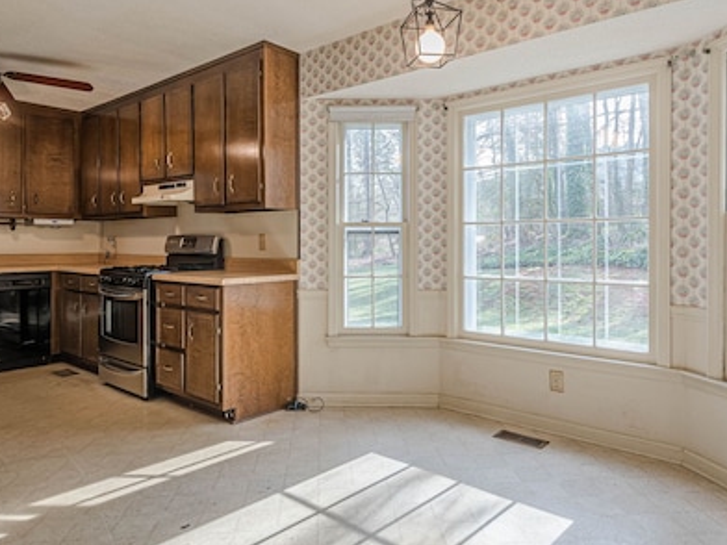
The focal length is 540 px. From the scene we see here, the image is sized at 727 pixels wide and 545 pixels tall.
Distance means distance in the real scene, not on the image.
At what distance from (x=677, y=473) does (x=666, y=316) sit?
77cm

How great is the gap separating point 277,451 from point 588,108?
2619mm

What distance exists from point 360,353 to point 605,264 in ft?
5.51

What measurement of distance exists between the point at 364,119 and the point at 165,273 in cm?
179

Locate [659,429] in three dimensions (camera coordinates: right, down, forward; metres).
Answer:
(1.56, 0.82, 2.86)

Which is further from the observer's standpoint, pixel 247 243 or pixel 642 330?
pixel 247 243

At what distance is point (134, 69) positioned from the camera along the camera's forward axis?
405 cm

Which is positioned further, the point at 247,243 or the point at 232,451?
the point at 247,243

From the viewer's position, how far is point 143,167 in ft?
14.9

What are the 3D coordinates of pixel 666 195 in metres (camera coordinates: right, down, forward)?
(1.59, -0.41, 2.78)

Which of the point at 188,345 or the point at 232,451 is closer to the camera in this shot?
the point at 232,451

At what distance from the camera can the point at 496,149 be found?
3437 mm

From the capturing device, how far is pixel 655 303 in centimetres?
286

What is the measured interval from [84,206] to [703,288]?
5.22 metres

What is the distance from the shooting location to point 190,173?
4.09m

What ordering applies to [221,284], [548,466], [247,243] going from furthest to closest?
[247,243], [221,284], [548,466]

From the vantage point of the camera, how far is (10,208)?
16.4 feet

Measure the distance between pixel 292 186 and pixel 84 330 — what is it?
245 cm

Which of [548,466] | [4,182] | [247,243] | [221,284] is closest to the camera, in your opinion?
[548,466]

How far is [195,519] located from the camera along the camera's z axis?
2287 mm

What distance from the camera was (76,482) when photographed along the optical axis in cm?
263

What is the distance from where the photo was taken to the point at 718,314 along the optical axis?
2573 mm

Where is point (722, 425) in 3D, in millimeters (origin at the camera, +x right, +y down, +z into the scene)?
(1695, 717, 2557)
